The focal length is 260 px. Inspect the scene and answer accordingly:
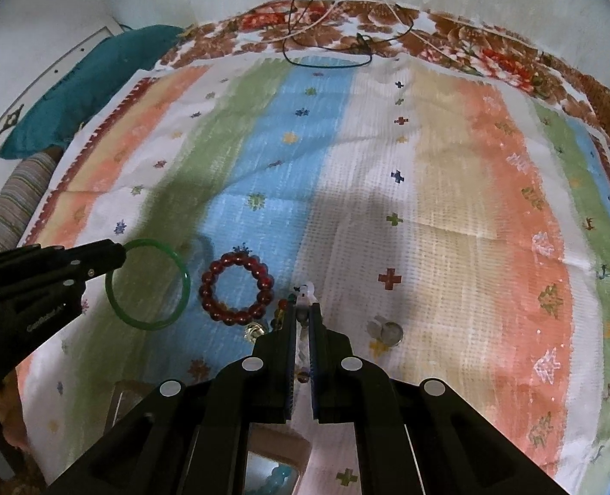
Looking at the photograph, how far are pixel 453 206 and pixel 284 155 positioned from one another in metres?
0.20

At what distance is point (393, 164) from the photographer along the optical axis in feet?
0.90

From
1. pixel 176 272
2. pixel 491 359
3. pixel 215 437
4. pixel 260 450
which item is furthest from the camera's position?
pixel 176 272

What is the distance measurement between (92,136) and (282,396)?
2.370ft

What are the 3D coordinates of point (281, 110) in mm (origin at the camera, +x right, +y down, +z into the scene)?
(-35, -204, 357)

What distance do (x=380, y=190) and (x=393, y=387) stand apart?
0.22m

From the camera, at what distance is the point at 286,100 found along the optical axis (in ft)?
1.22

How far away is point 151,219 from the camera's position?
28.6 centimetres

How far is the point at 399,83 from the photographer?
36.5 cm

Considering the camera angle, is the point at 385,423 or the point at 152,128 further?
the point at 152,128

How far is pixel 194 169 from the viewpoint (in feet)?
1.04

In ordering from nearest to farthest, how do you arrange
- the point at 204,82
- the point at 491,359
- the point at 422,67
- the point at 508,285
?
1. the point at 491,359
2. the point at 508,285
3. the point at 422,67
4. the point at 204,82

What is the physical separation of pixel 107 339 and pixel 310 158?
0.31 m

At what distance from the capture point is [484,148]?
28.6 cm

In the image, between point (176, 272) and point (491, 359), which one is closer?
point (491, 359)

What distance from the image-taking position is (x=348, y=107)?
34.3cm

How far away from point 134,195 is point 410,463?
394 millimetres

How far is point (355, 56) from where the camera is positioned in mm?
440

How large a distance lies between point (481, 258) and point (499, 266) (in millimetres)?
23

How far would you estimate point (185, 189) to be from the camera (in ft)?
1.00

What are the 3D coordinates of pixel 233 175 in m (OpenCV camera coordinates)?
(-0.086, -0.087, 0.302)

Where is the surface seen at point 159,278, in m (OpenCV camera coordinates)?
(-0.153, 0.032, 0.247)

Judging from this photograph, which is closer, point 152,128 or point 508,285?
point 508,285
